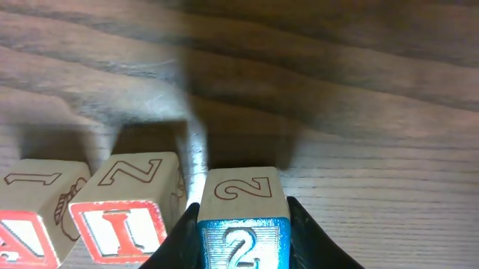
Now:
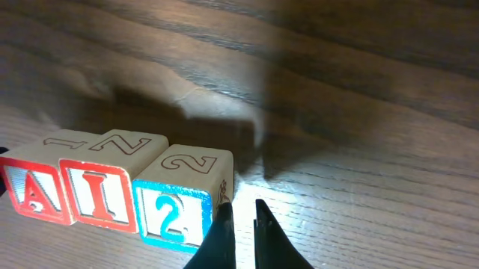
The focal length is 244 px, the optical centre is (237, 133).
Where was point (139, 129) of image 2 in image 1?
[140, 150]
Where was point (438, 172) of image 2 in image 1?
[428, 149]
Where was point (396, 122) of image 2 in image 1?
[394, 111]
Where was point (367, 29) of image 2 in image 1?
[368, 29]
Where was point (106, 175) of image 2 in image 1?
[130, 210]
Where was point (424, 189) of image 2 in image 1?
[417, 164]
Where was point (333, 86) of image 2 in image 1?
[338, 84]
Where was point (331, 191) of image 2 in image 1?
[340, 179]
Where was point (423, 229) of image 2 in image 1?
[416, 197]
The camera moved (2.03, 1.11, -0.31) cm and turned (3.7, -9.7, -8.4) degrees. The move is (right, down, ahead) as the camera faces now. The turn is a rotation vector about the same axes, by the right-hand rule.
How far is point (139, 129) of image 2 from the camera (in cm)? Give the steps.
Match in image 1: (140, 150)
Lens distortion: small
With the camera's turn undone = (140, 150) rotated by (-3.7, 9.7, 8.4) degrees = (182, 154)
Shift in x = 182 - 139 = 43 px
Pixels from centre = 182 - 237 = -55 px
Depth = (focal length * move right - pixels from centre * move ahead) / shift = (244 * 2.03 - (-55) * (-0.31)) / 43 = (495.32 - 17.05) / 43 = 478.27 / 43 = 11.1 cm
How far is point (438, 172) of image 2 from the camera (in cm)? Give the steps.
Match in image 1: (428, 149)
Lens distortion: small
With the camera's turn undone = (428, 149) rotated by (-3.7, 9.7, 8.4) degrees = (502, 205)
Shift in x = 502 - 438 = 64 px
Pixels from centre = 502 - 237 = 265 px
Depth = (focal length * move right - pixels from centre * move ahead) / shift = (244 * 2.03 - 265 * (-0.31)) / 64 = (495.32 - (-82.15)) / 64 = 577.47 / 64 = 9.0 cm
